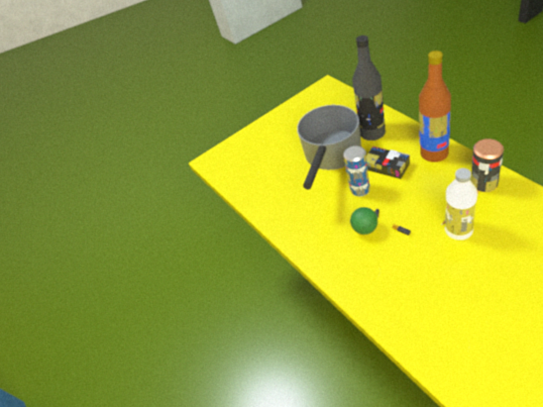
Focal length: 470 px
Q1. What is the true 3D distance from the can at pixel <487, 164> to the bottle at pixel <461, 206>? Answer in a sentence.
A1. My estimate is 15.7 centimetres.

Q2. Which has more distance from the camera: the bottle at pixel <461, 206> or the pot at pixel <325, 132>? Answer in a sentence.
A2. The pot lies farther out.

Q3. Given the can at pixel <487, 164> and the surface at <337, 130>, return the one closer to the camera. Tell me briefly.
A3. The can at pixel <487, 164>, by the look of it.

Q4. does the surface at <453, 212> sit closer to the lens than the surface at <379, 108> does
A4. Yes.

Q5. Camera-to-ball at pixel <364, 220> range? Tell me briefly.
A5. Estimated at 105.7 centimetres.

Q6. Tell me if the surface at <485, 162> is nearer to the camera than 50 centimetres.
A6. No.

